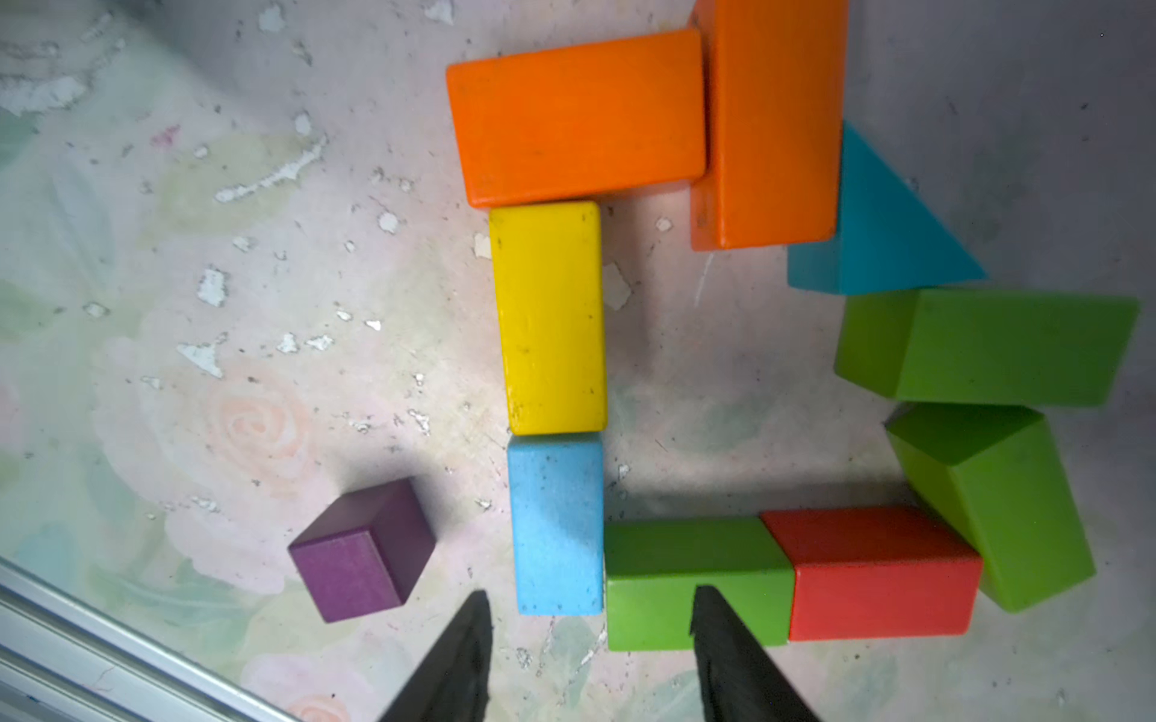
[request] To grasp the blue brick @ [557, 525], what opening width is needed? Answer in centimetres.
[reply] The estimated width of the blue brick @ [557, 525] is 3 cm.
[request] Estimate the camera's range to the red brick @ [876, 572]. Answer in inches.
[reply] The red brick @ [876, 572] appears at a camera distance of 5 in.
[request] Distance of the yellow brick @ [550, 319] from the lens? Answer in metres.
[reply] The estimated depth of the yellow brick @ [550, 319] from the camera is 0.11 m.
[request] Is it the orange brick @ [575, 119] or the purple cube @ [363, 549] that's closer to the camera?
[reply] The orange brick @ [575, 119] and the purple cube @ [363, 549] differ in depth, and the closer of them is the orange brick.
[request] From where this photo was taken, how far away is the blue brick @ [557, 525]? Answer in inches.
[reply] Measured from the camera, the blue brick @ [557, 525] is 5 in away.
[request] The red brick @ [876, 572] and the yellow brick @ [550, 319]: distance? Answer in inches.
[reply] The 3D distance between the red brick @ [876, 572] and the yellow brick @ [550, 319] comes to 5 in.
